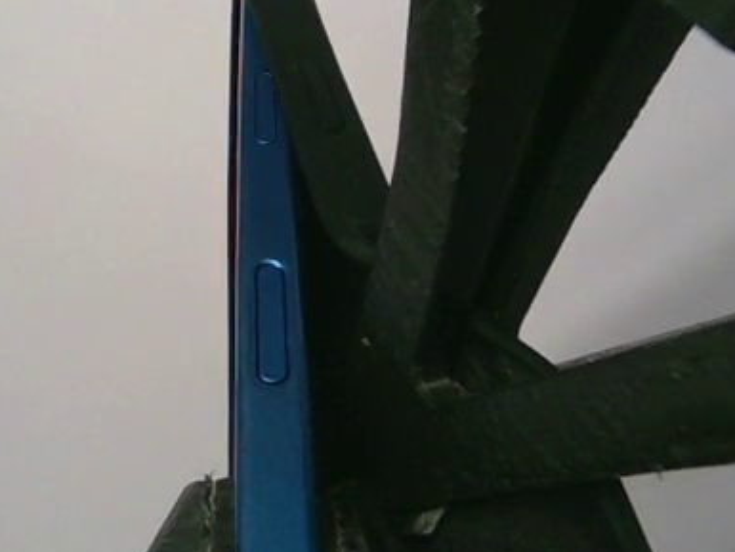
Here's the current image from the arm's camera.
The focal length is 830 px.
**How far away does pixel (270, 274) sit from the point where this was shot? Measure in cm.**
Its depth is about 9.5 centimetres.

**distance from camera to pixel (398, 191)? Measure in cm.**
Looks like 8.3 centimetres.

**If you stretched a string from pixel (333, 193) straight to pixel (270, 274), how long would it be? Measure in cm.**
About 1.6 centimetres.

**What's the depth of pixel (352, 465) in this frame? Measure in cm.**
It's 10.3 centimetres away.

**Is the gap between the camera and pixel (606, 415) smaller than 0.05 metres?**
no

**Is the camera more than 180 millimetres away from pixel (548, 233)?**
no

